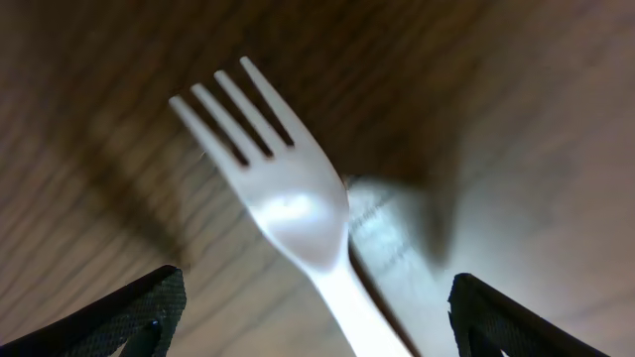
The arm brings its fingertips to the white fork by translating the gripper 0.7 cm to the left, 3.3 cm up and 0.5 cm forward.
